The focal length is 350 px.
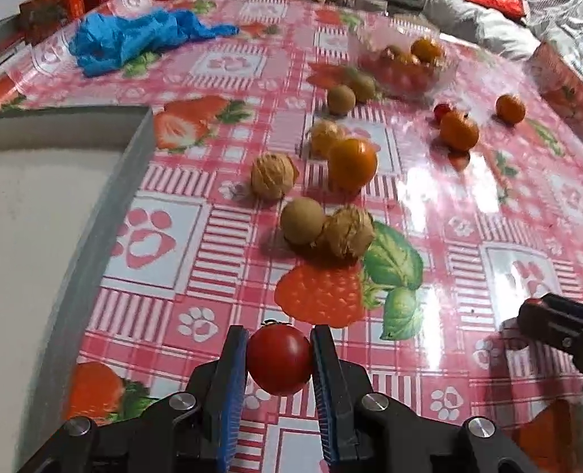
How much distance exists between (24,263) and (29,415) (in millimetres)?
111

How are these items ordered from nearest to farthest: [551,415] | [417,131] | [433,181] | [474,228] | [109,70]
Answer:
[551,415] < [474,228] < [433,181] < [417,131] < [109,70]

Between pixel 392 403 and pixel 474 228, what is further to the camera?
pixel 474 228

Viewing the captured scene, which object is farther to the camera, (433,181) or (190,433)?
(433,181)

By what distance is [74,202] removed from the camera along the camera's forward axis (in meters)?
0.20

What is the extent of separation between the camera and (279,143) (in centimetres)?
26.0

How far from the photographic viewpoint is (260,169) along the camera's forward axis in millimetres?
210

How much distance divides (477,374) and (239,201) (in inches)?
6.92

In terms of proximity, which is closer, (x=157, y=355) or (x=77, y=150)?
(x=157, y=355)

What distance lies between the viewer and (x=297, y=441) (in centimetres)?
13.4

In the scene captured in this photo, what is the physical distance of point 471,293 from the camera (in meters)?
0.19

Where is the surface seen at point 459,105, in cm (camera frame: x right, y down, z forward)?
(19.6, -15.3, 35.3)

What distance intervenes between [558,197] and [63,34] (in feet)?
2.04

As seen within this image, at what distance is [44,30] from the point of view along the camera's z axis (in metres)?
1.24

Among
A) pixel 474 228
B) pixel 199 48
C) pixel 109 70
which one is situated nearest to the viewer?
pixel 474 228

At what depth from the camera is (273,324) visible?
4.63 inches

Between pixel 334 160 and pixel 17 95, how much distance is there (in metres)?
0.36

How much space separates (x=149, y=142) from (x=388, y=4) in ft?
2.44

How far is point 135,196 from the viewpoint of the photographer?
21.1 cm

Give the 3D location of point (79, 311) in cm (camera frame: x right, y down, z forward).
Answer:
(-10.0, 3.5, 14.1)

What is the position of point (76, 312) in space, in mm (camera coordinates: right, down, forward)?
(-100, 35, 138)

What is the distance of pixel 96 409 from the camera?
0.13 metres

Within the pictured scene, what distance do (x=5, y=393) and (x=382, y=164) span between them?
0.29 meters
